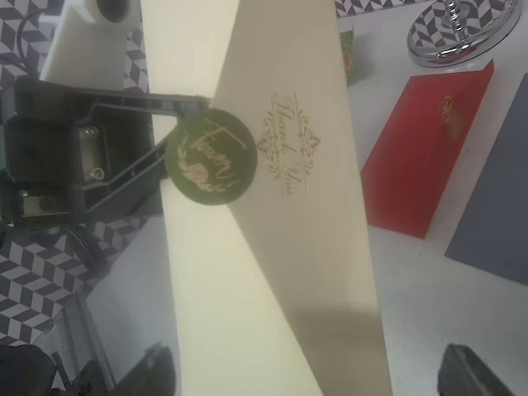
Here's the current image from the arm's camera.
The round dark sticker near (212, 158) lies ahead of the gripper tips, along the gripper axis, by 5 cm.
Seen from the wrist camera, the round dark sticker near (212, 158) is offset from the fingertips by 3 cm to the left.
